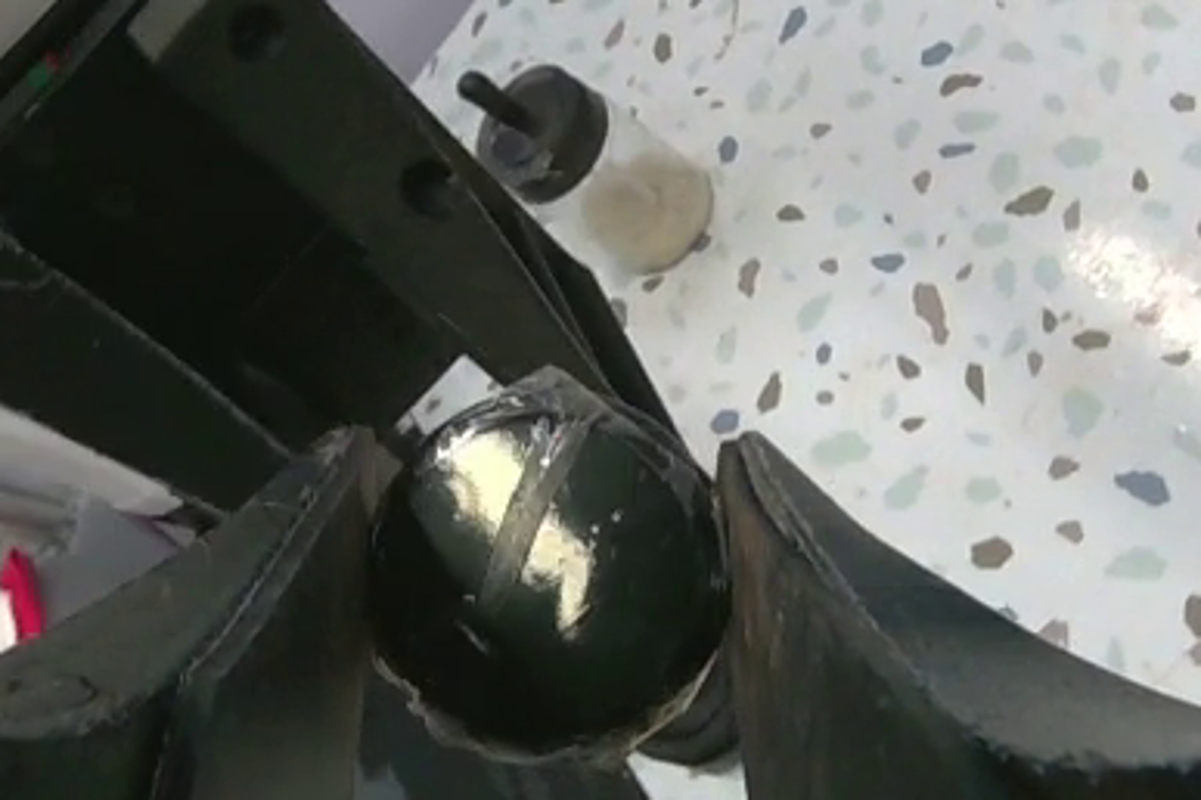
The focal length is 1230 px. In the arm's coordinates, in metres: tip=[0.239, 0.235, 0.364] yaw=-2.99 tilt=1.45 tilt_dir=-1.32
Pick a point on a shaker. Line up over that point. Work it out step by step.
Shaker: pixel (622, 200)
Spot straight below the gripper: (550, 450)
Offset right in the picture ≈ -0.193 m (measured parallel to the ground, though from here the point appears right of the landing spot)
Offset up in the picture ≈ 0.275 m
Picture right, in the arm's axes = (cos(yaw), sin(yaw)) = (cos(-2.99), sin(-2.99)) = (-0.989, -0.151)
Picture up, in the arm's axes = (-sin(yaw), cos(yaw)) = (0.151, -0.989)
Move = offset right × picture right + offset up × picture up = -0.193 × (-0.989, -0.151) + 0.275 × (0.151, -0.989) = (0.232, -0.243) m
Target = tip + move = (0.239, 0.235) + (0.232, -0.243) = (0.471, -0.008) m
Distance to move = √(0.232² + (-0.243)²) = 0.336 m
Lined up before the move (within 0.02 m)? 0.336 ≥ 0.02, so no
